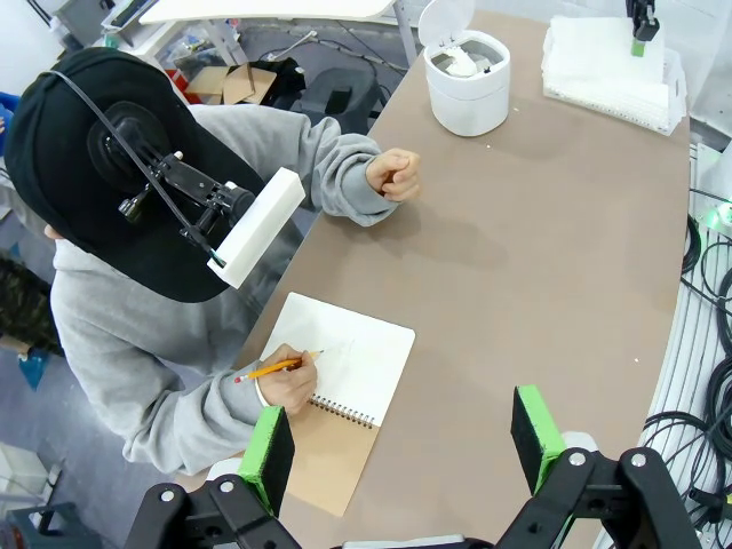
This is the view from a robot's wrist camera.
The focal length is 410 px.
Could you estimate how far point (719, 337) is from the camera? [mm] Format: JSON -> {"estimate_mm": 568}
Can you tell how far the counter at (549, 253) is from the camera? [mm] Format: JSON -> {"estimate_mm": 573}
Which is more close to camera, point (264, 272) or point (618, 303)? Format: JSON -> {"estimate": "point (618, 303)"}
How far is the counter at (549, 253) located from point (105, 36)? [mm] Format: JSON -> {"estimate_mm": 2104}
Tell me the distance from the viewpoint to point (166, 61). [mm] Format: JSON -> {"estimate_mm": 2360}
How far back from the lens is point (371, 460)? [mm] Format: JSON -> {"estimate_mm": 520}
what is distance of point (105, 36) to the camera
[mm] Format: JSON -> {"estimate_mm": 1465}
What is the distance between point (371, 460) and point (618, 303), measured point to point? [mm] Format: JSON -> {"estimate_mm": 413}
